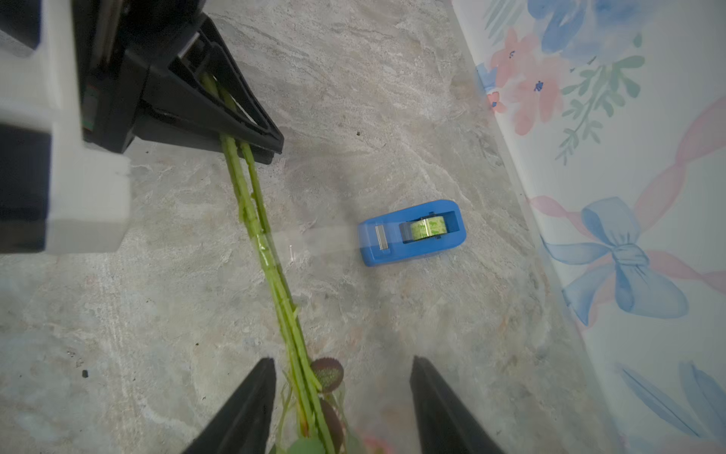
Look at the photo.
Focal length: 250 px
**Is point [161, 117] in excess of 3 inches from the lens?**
Yes

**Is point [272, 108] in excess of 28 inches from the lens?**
No

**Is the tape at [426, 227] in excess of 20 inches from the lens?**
No

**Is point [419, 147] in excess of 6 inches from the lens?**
Yes

